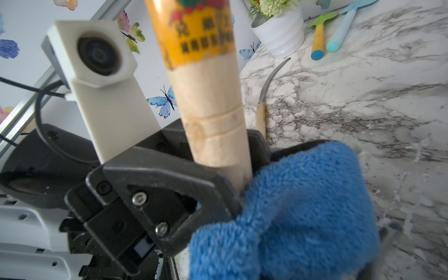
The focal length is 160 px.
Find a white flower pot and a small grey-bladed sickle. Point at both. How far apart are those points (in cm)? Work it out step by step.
White flower pot: at (280, 34), depth ≈ 40.0 cm
Small grey-bladed sickle: at (277, 68), depth ≈ 45.3 cm
Gap across the image ≈ 6.0 cm
Depth gap = 45.3 − 40.0 = 5.3 cm
Total distance = √(gap across the image² + depth gap²) = √(6.0² + 5.3²) = 8.0 cm
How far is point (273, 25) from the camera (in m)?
0.38
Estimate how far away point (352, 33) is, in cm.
33.9
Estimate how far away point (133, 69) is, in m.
0.10
